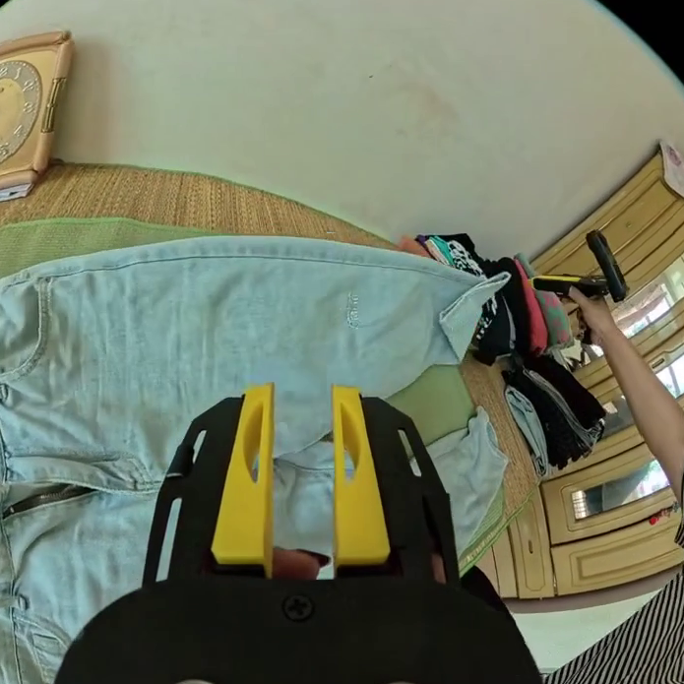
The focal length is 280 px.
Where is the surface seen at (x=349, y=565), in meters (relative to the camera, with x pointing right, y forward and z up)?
(0.004, 0.054, -0.054)

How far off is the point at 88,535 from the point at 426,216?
1.234m

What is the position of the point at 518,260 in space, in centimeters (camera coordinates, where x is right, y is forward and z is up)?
(87.8, 124.1, 43.6)

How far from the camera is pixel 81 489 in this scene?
17.2cm

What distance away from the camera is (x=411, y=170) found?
0.823m

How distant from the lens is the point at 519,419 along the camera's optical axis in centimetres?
99.5

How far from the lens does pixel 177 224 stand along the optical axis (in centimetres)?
47.6

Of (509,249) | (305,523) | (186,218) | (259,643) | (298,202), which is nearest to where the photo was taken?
(259,643)

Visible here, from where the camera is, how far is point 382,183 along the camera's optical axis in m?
0.842

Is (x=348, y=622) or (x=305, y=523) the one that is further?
(x=305, y=523)

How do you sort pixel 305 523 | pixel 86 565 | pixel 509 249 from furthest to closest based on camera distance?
pixel 509 249 > pixel 305 523 > pixel 86 565

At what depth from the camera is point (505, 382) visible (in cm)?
110.0

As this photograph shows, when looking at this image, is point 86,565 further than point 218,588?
Yes

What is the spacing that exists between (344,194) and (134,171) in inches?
23.71

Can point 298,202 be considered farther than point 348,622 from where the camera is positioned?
Yes

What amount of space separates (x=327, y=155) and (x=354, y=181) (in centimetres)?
12.8

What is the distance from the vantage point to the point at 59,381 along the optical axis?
8.04 inches

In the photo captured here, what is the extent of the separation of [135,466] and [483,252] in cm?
152.5

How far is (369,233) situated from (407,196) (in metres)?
0.195

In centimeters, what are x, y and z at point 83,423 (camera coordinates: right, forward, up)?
(-27.9, 20.5, -7.5)

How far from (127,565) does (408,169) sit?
110.7 cm

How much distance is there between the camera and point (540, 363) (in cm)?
107.4

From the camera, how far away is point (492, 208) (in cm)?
103.7
